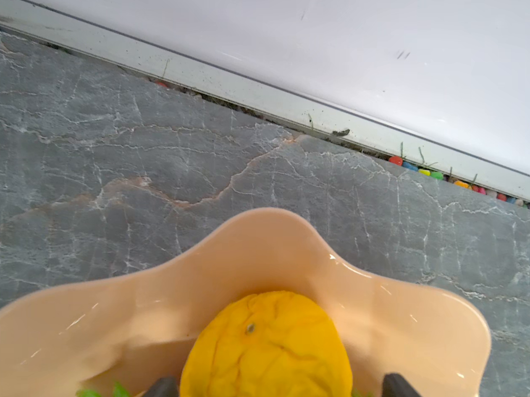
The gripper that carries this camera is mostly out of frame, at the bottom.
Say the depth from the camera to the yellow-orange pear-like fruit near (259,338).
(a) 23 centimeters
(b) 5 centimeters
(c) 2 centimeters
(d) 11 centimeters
(d)
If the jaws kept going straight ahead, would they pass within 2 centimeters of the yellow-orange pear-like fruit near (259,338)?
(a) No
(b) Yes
(b)
